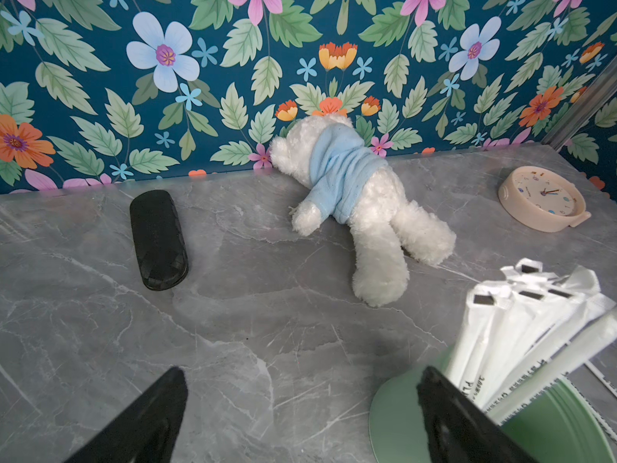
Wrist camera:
**Question:** Distance of the blue shirt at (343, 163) from the gripper fingertips?
**Answer:** Looks like 31.2 centimetres.

**Question:** Advance the TCP 40 centimetres along its approach direction: would it remain short of the black oblong case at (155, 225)?
**Answer:** no

**Question:** lateral delta fingertips to the black oblong case
**Answer:** Approximately 21.5 centimetres left.

